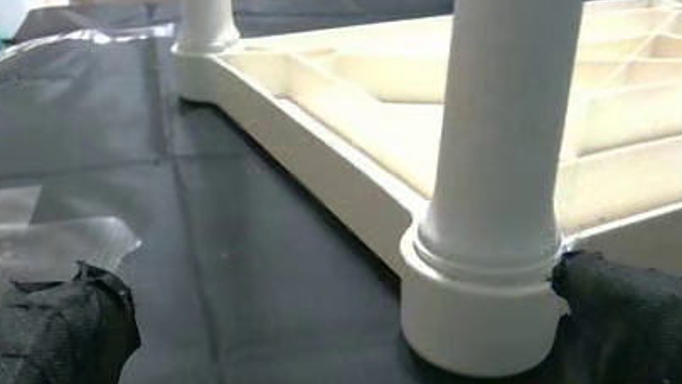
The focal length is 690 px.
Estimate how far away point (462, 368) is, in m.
0.232
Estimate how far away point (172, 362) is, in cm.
24.4
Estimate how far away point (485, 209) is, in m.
0.211
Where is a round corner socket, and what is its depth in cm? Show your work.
Position in the image: (487, 329)
Edges: (401, 288), (553, 344)
Apparent size = √((553 − 401)² + (344 − 288)²) = 162 px
True size ≈ 5.4 cm
Distance = focal length × true size ÷ apparent size = 690 × 5.4 ÷ 162 = 23.0 cm
